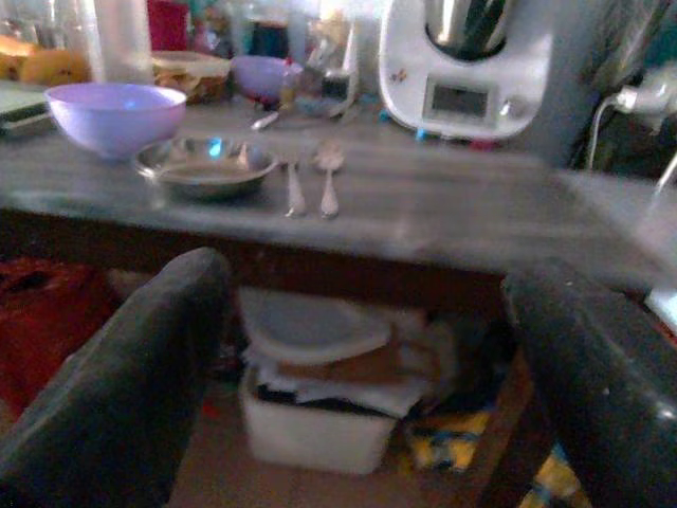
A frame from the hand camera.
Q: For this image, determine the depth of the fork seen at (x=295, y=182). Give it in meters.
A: Around 0.454 meters
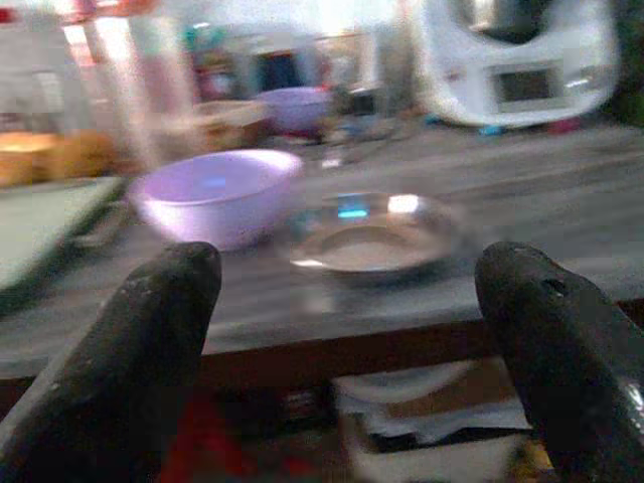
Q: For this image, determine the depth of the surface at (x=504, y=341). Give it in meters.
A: Around 0.086 meters
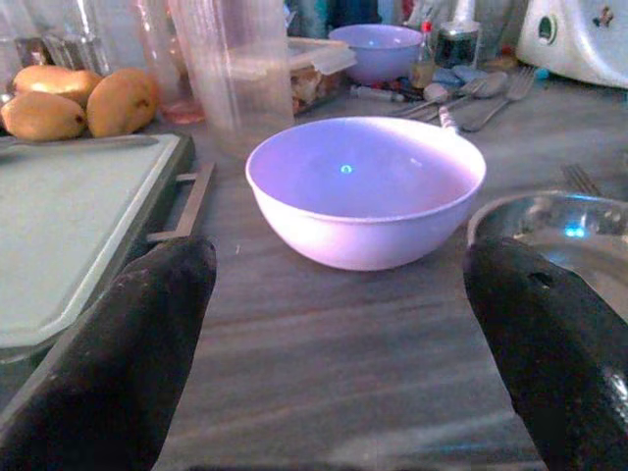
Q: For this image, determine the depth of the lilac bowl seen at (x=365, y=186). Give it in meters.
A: Around 0.283 meters
